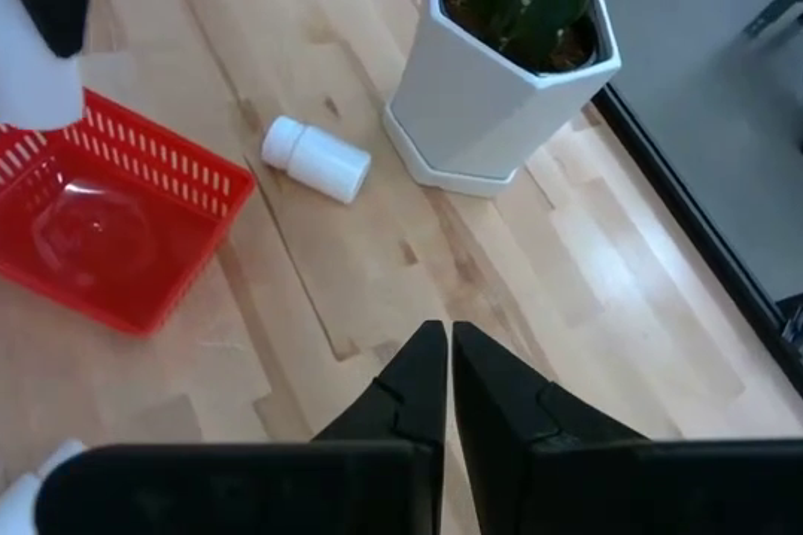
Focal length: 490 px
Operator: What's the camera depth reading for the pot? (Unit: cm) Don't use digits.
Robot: Twenty-nine centimetres
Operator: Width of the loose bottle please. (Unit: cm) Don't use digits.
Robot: Four centimetres
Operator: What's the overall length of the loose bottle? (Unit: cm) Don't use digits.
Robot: Seven centimetres
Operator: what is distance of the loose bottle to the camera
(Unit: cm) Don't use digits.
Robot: Thirty-three centimetres
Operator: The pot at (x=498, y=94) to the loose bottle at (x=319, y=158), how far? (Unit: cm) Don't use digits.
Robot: Thirteen centimetres
